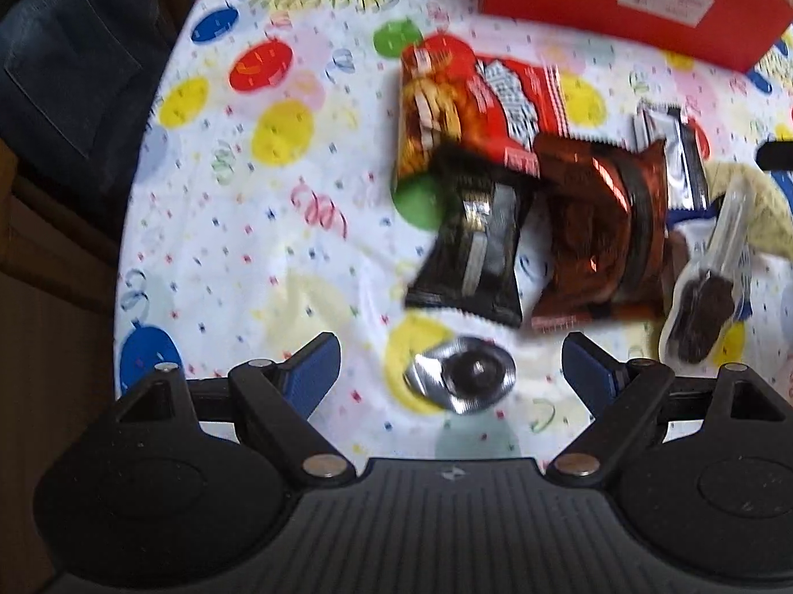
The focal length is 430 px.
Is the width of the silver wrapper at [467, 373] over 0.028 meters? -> yes
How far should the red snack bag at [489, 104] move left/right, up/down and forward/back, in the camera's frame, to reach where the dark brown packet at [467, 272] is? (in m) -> 0.014 left, 0.089 down and 0.028 back
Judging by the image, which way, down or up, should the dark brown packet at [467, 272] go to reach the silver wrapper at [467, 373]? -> down
